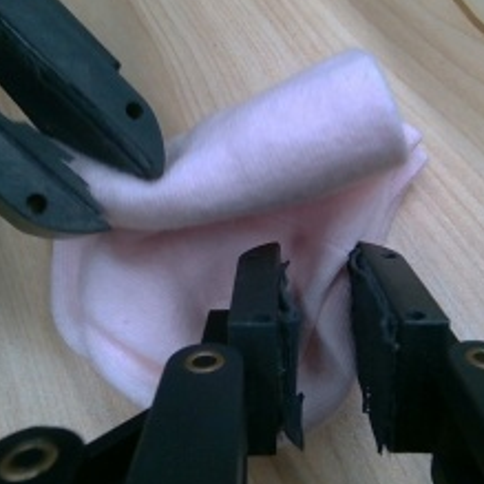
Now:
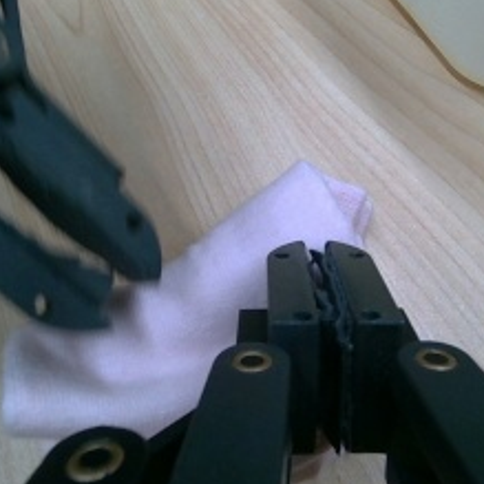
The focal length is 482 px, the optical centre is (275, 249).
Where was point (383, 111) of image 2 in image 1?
[401, 63]
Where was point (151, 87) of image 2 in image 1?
[157, 34]
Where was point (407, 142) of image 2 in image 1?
[427, 95]
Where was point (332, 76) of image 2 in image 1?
[348, 25]
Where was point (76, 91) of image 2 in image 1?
hidden
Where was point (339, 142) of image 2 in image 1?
hidden
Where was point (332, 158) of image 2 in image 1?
hidden
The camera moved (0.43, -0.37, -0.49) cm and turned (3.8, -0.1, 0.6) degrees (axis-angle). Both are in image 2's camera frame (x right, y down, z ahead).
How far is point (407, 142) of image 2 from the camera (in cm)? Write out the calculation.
Match in image 1: (427, 95)
Lens distortion: small
Corrected for the turn = (427, 95) rotated by (-3.8, 0.1, -0.6) degrees = (424, 128)
Disparity in x = 424 − 407 = 17 px
Pixels from centre = 424 − 275 = 149 px
Depth = (focal length × move right − pixels from centre × move ahead) / disparity = (482 × 0.43 − 149 × (-0.49)) / 17 = (207.26 − (-73.01)) / 17 = 280.27 / 17 = 16.5 cm
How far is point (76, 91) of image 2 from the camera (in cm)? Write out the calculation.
Match in image 1: hidden, so can't triangulate
Depth ≈ 17.0 cm
